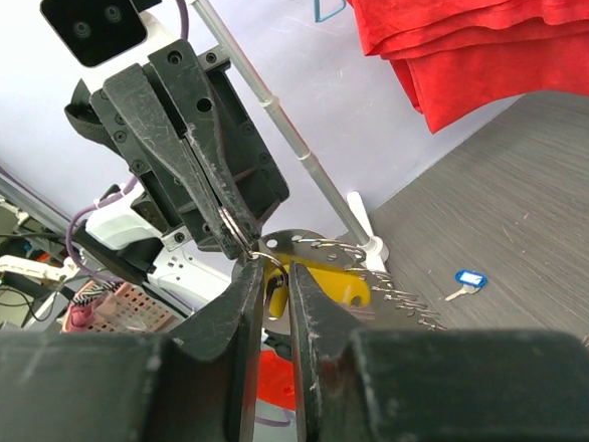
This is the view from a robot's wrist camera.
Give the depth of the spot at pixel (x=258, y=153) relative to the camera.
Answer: As far as I can tell, the spot at pixel (x=258, y=153) is 22.1 cm from the camera.
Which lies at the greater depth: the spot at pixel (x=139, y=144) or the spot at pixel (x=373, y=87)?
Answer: Of the two, the spot at pixel (x=139, y=144) and the spot at pixel (x=373, y=87), the farther is the spot at pixel (x=373, y=87).
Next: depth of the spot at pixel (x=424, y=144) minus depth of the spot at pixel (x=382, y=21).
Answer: The additional distance from the camera to the spot at pixel (x=424, y=144), beyond the spot at pixel (x=382, y=21), is 30.3 cm.
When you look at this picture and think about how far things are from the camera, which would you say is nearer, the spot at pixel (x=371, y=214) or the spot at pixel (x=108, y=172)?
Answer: The nearer to the camera, of the spot at pixel (x=371, y=214) and the spot at pixel (x=108, y=172), is the spot at pixel (x=108, y=172).
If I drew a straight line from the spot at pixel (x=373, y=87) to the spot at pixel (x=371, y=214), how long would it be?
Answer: The segment joining the spot at pixel (x=373, y=87) and the spot at pixel (x=371, y=214) has a length of 25.4 cm.
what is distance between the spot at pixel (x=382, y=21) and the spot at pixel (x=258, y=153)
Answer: The 3D distance between the spot at pixel (x=382, y=21) and the spot at pixel (x=258, y=153) comes to 43.6 cm.
